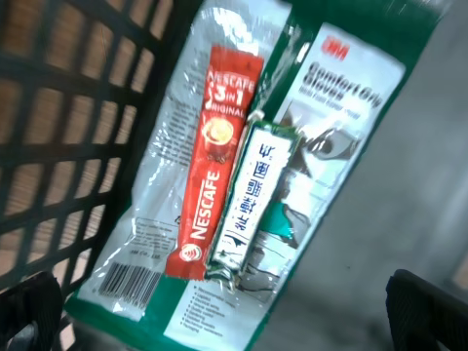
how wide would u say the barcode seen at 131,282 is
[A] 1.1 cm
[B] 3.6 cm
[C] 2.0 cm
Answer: [B]
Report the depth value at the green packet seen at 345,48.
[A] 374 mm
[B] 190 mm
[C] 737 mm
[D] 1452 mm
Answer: [B]
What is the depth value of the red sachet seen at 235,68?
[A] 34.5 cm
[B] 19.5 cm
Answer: [B]
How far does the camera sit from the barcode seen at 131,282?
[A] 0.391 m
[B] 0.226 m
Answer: [B]
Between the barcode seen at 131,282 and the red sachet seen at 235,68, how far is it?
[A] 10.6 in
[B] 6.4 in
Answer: [B]
